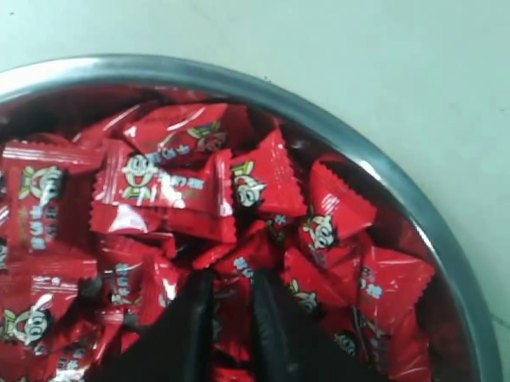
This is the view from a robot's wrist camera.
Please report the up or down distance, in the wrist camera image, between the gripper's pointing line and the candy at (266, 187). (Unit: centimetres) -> up by 2.6
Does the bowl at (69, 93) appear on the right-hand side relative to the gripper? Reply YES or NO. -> NO.
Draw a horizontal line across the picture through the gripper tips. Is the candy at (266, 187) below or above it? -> Above.
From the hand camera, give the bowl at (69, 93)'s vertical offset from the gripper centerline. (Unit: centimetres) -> up by 5.4
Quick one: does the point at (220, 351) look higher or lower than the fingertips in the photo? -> Lower.
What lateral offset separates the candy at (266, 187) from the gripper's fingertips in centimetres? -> right by 1.0
